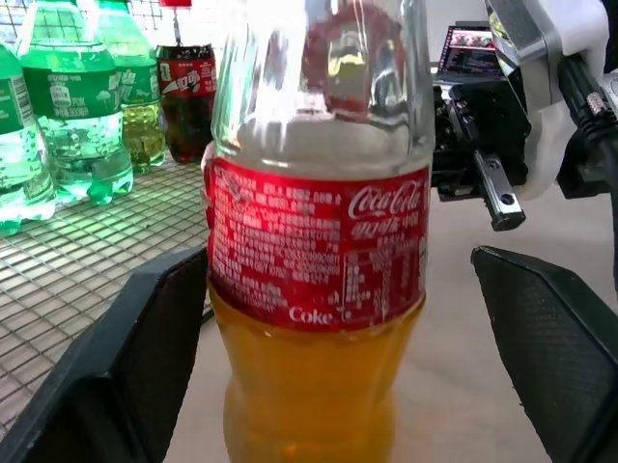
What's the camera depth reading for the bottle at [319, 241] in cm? 7.6
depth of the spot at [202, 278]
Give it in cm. 8.8
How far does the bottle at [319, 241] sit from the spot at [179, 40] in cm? 34.3
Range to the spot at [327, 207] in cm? 7.4
